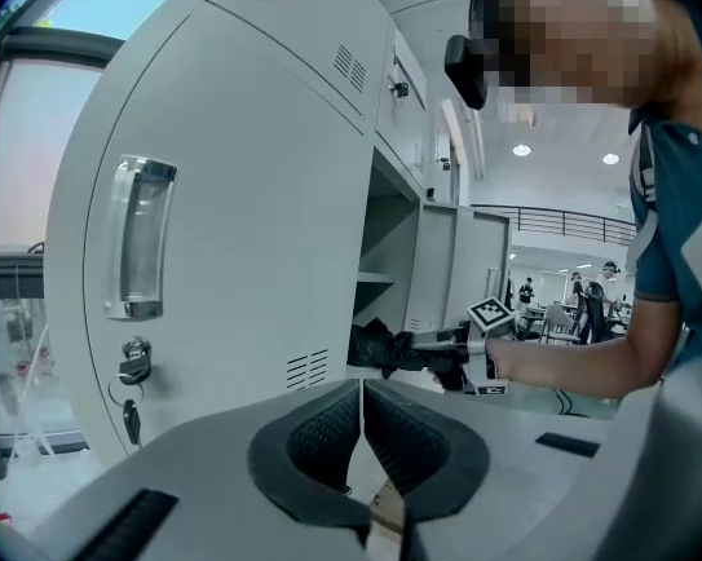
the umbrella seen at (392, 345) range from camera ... 37.7 cm
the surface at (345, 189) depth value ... 26.7 cm
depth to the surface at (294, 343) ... 22.5 cm
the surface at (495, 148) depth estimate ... 437.3 cm
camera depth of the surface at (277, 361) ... 20.8 cm
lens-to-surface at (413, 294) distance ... 52.9 cm
